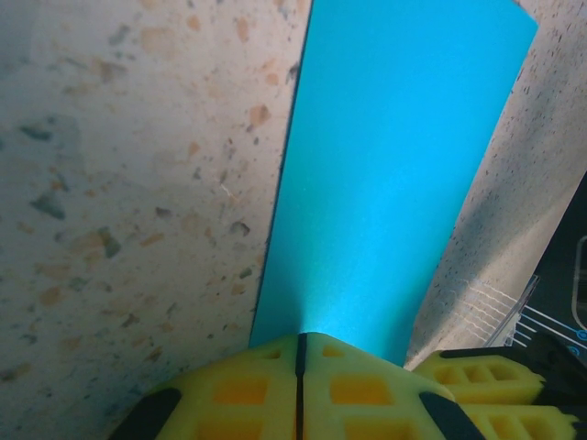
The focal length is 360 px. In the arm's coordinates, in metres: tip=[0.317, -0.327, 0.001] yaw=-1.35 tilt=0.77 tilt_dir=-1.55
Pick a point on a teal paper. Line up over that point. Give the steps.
Teal paper: at (406, 82)
Where the gripper would land: (293, 346)
Offset right in the picture ≈ 0.035 m
Offset up in the picture ≈ 0.061 m
Picture right, in the arm's axes = (cos(yaw), sin(yaw)) = (cos(-1.35), sin(-1.35)) = (0.219, -0.976)
Picture up, in the arm's axes = (-sin(yaw), cos(yaw)) = (0.976, 0.219)
Move = offset right · picture right + offset up · picture up = 0.035 · (0.219, -0.976) + 0.061 · (0.976, 0.219) = (0.067, -0.021) m
Goal = tip + move = (0.317, -0.327) + (0.067, -0.021) = (0.384, -0.348) m
Length of the move = √(0.067² + (-0.021)²) = 0.070 m
Lined up to begin with (within 0.02 m)? 0.070 ≥ 0.02, so no
